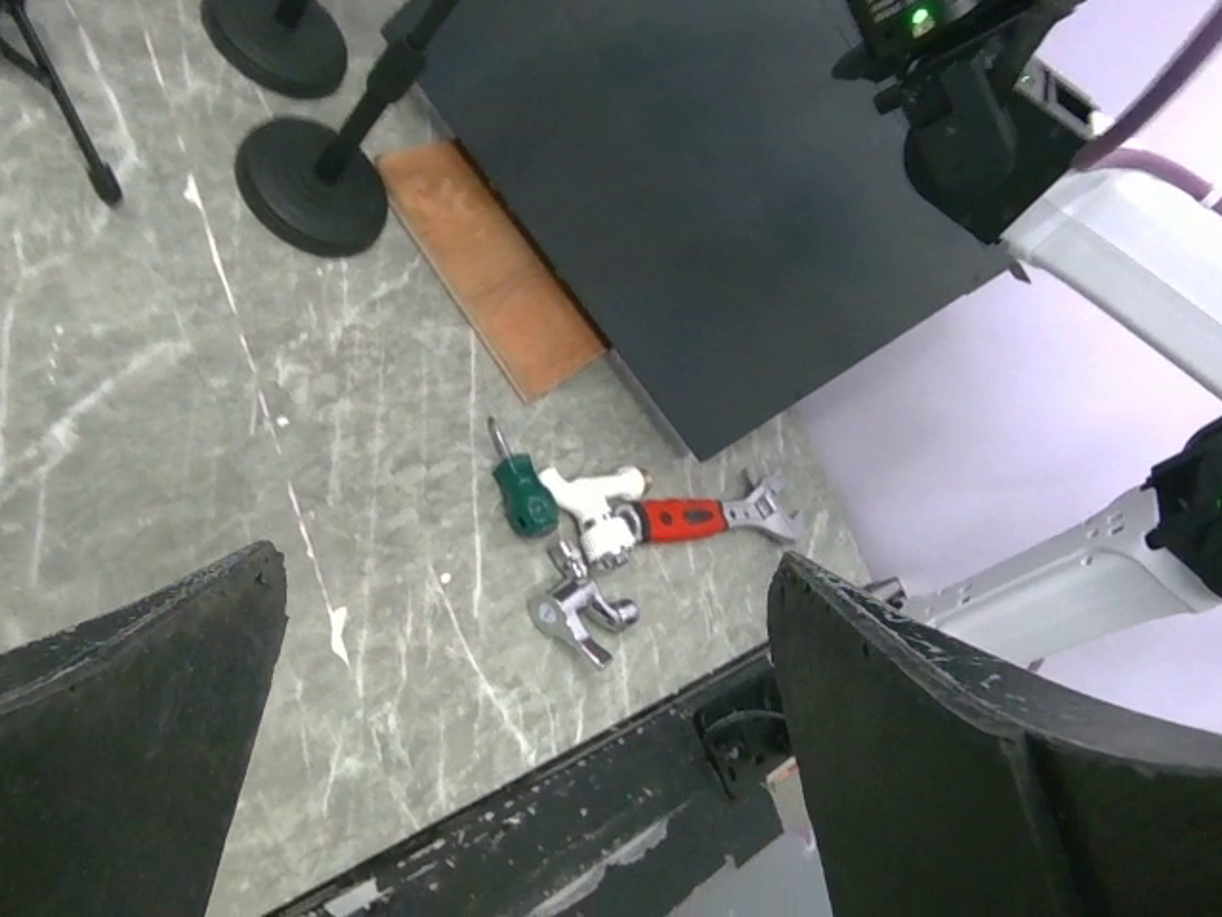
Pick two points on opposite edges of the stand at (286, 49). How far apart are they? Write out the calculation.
Physical span ≈ 10.0 cm
Edge pixels: (218, 49), (346, 49)
Apparent span = 346 - 218 = 128 px
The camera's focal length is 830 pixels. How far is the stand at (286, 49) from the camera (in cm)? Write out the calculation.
Distance from the camera = focal length * physical span / apparent span = 830 * 10.0 / 128 = 64.8 cm
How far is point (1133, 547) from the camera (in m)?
0.443
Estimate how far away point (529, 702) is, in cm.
54.5
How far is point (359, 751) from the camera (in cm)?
46.1
